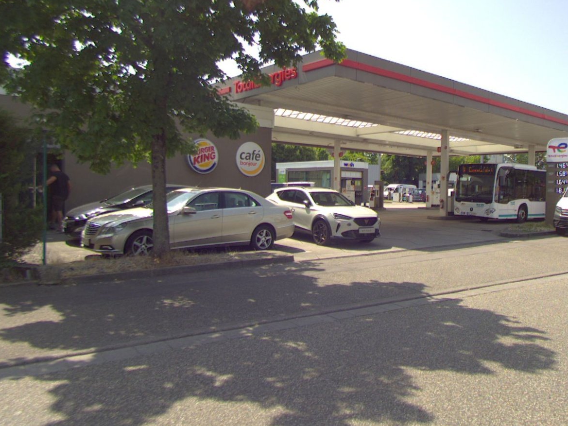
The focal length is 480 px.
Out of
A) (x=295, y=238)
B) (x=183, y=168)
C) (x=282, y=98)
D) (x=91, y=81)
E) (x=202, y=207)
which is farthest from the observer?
(x=282, y=98)

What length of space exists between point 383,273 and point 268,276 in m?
2.15

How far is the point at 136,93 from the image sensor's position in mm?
8232

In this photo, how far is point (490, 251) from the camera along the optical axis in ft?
40.2

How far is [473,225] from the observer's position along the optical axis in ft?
68.3

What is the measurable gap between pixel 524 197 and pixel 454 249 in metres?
14.1

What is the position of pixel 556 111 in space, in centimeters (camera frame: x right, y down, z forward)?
(1418, -507, 2371)

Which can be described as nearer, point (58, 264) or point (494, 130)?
point (58, 264)

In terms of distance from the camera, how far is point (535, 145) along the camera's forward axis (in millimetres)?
32452

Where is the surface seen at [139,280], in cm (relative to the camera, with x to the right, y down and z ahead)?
(-224, 102, 789)

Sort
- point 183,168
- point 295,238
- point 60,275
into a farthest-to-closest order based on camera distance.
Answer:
point 183,168 → point 295,238 → point 60,275

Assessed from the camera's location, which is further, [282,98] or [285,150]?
[285,150]

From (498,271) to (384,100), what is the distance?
11.5 meters

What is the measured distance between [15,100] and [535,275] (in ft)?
31.8

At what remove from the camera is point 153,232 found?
9093 millimetres

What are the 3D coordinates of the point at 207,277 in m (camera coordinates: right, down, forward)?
(-1.26, 1.03, 8.28)

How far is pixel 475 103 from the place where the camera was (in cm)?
1908

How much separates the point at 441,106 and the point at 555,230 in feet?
22.4

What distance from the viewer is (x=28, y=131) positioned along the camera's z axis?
8073mm

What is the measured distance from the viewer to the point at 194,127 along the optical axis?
9798mm

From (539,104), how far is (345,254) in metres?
17.0

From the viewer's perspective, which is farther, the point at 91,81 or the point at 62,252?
the point at 62,252

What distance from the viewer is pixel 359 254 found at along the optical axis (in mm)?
11298
